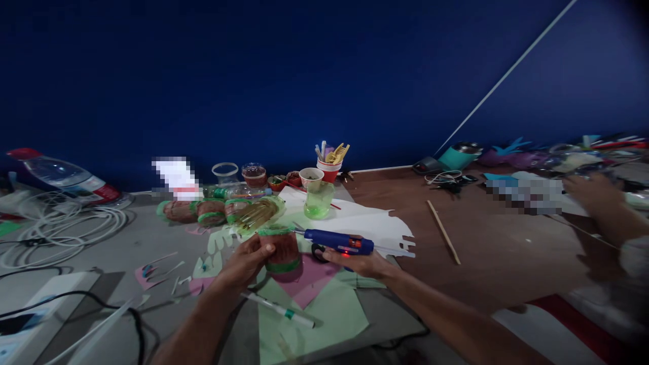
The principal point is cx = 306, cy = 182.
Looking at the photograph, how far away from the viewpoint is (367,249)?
22.7 cm

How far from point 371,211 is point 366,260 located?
244 millimetres

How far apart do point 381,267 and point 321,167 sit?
0.342 m

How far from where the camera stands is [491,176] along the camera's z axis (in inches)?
23.37

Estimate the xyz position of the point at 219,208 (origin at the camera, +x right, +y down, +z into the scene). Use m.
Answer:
(-0.218, 0.086, 0.403)

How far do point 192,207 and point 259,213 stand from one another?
0.604ft

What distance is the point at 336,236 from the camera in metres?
0.244

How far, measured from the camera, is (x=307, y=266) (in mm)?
327

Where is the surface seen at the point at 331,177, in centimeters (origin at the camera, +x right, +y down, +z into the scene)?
(8.1, -2.2, 51.5)

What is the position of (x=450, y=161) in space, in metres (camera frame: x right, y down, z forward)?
(0.518, -0.100, 0.581)

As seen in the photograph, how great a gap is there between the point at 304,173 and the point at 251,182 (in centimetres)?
16.4

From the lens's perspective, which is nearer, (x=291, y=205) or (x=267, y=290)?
(x=267, y=290)

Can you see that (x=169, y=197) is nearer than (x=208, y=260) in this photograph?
No

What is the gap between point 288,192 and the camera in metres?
0.485

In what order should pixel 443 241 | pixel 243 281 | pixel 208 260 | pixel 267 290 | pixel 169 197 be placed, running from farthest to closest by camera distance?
pixel 169 197 > pixel 443 241 > pixel 208 260 > pixel 267 290 > pixel 243 281

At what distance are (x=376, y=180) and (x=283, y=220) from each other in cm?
36.6

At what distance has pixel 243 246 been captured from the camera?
0.914 ft

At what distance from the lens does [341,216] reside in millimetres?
432

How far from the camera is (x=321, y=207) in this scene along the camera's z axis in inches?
16.41

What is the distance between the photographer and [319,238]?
248 mm

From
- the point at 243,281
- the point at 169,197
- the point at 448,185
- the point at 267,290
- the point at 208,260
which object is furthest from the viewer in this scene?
the point at 448,185

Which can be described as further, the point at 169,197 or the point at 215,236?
the point at 169,197

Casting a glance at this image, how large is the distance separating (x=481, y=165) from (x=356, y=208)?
0.657 metres
